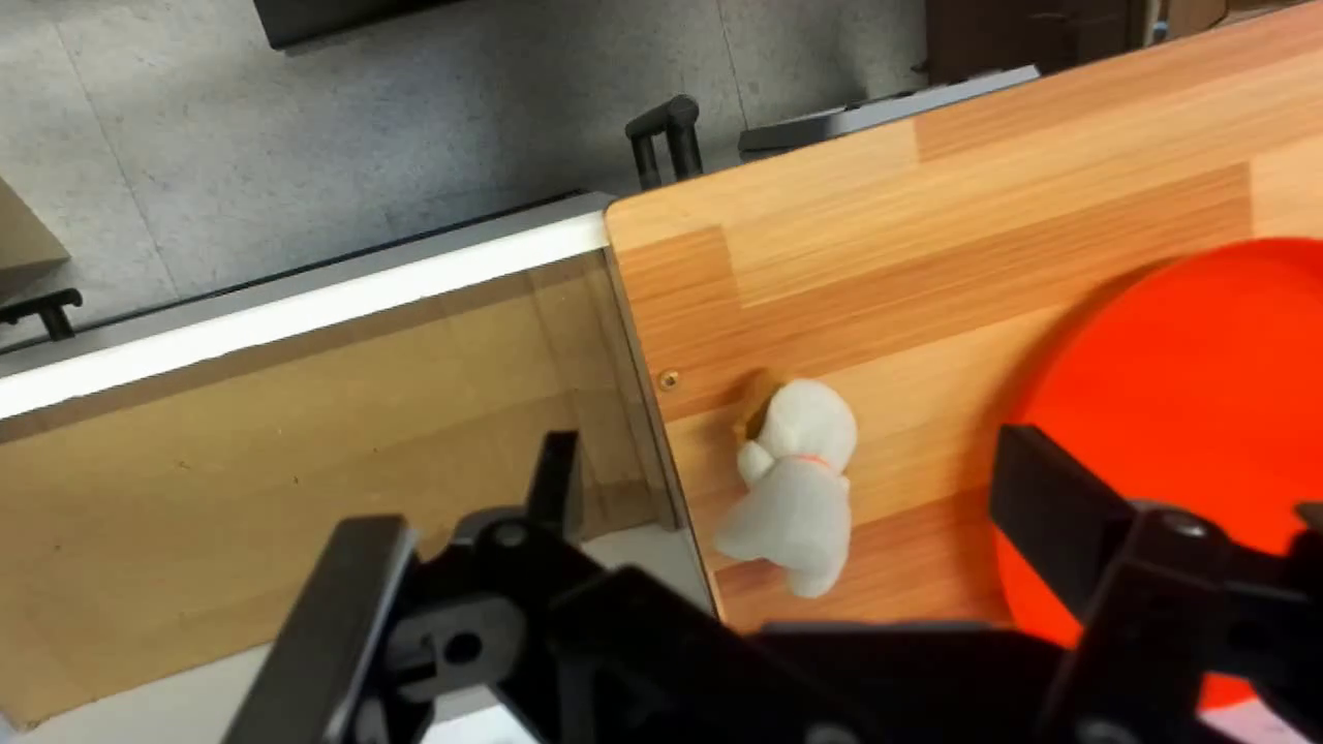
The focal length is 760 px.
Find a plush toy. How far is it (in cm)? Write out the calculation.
Location: (788, 523)
Opposite edges: (778, 563), (813, 380)
Apparent span = sqrt((813 - 778)**2 + (563 - 380)**2) = 186 px
Physical span ~ 5.8 cm
Distance from the camera = focal length * physical span / apparent span = 760 * 5.8 / 186 = 23.7 cm
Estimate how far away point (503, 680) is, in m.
0.099
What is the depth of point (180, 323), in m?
0.268
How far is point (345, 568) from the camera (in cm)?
9.7
